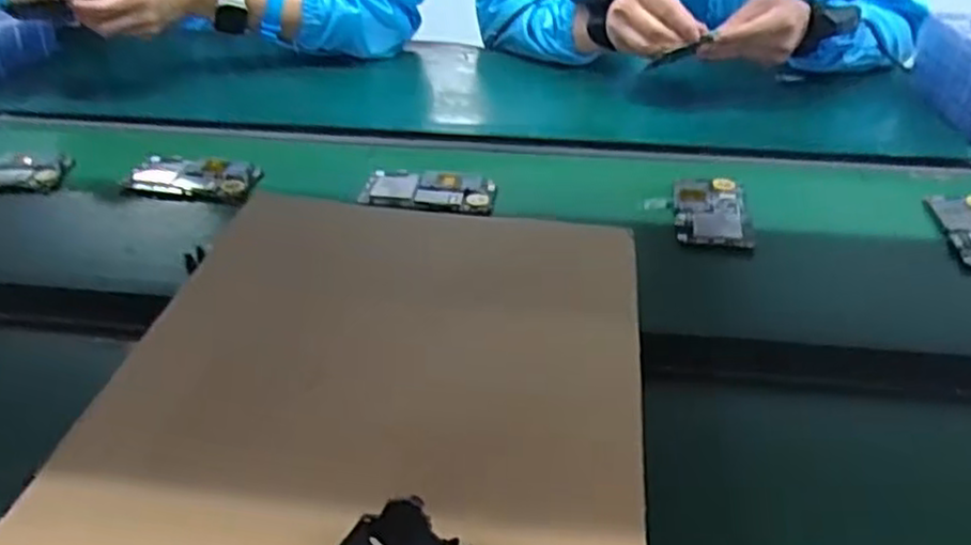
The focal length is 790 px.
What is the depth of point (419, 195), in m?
0.739
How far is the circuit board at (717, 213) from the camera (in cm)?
72.6
